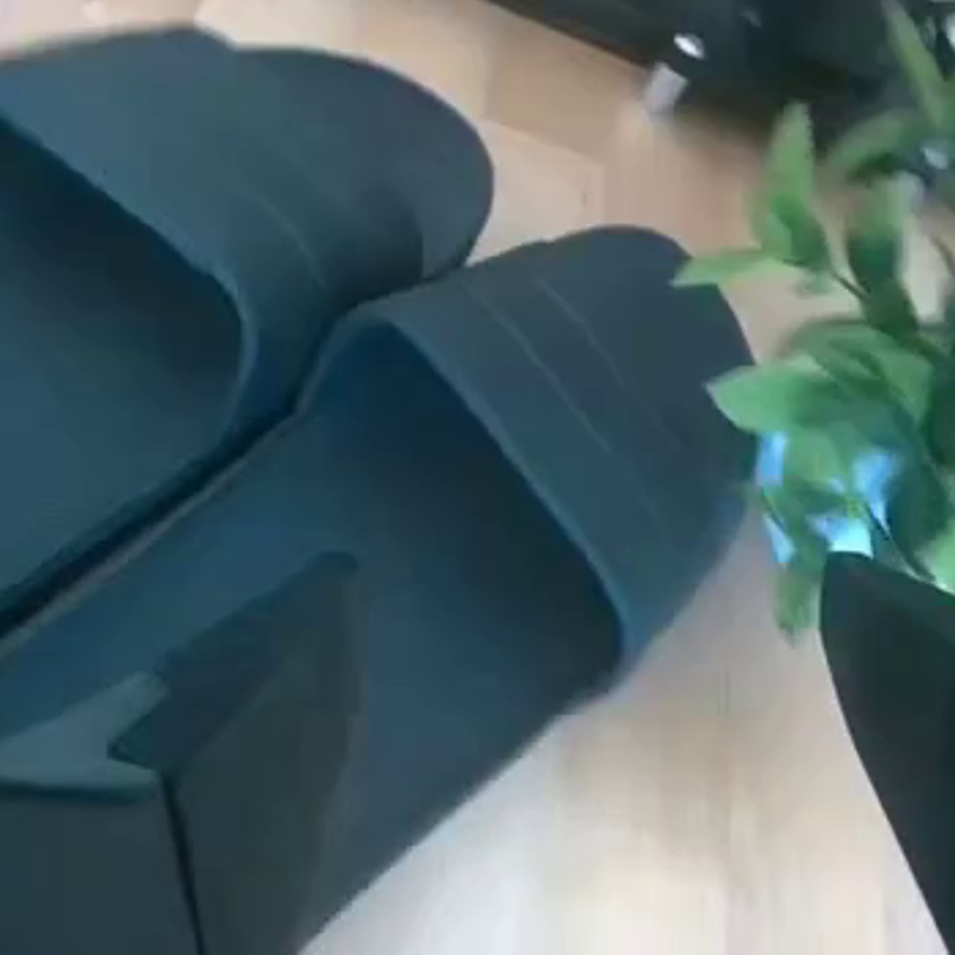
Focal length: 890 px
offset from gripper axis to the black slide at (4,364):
left by 97 mm / up by 18 mm
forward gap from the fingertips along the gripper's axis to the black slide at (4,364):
53 mm
